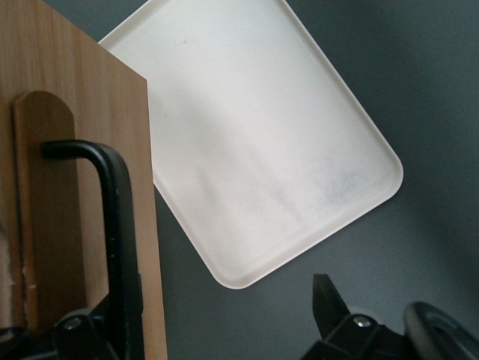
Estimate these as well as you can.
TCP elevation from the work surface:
0.22 m
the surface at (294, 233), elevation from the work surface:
0.00 m
